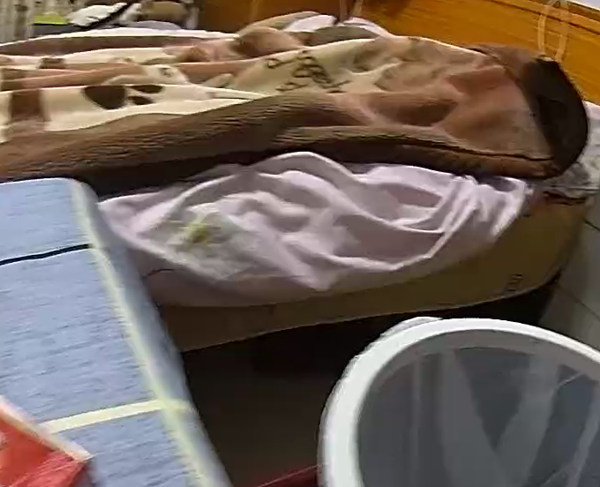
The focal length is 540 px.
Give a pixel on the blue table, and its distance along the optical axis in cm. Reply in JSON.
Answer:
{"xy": [3, 309], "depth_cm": 27.6}

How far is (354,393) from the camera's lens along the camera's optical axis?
9.77 inches

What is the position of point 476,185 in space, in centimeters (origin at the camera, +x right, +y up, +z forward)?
(25.2, 9.3, 76.8)

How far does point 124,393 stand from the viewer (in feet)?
0.768

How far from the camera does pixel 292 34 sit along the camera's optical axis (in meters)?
1.223

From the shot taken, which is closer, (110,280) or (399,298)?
(110,280)

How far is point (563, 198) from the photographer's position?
0.856 meters

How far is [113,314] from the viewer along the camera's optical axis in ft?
0.938

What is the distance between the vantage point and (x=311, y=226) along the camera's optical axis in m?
0.643

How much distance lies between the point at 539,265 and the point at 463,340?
67.3 centimetres

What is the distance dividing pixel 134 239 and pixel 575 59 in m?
1.230

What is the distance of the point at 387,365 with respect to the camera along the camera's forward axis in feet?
0.898

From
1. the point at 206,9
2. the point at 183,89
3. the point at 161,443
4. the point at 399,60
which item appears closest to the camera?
the point at 161,443

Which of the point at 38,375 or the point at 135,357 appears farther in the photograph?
the point at 135,357

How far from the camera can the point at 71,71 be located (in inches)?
39.55

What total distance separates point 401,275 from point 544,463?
36.8 centimetres

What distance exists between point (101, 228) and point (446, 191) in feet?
1.636

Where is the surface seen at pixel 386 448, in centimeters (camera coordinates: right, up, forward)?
(4.8, -11.2, 28.1)
